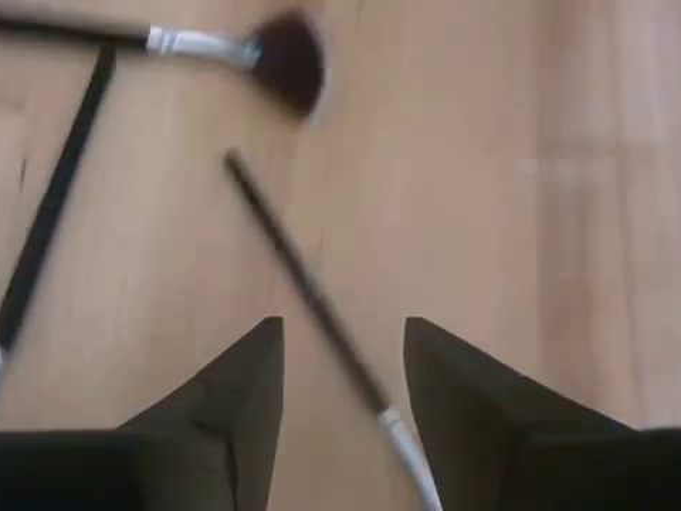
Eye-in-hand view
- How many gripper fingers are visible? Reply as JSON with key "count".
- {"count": 2}
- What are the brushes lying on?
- The brushes are lying on a wooden surface.
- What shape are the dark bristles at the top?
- Fan-shaped
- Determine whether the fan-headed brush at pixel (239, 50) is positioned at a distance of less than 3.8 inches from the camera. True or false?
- false
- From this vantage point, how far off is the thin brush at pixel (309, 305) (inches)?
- 6.4 inches
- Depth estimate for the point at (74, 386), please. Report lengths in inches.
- 5.1 inches
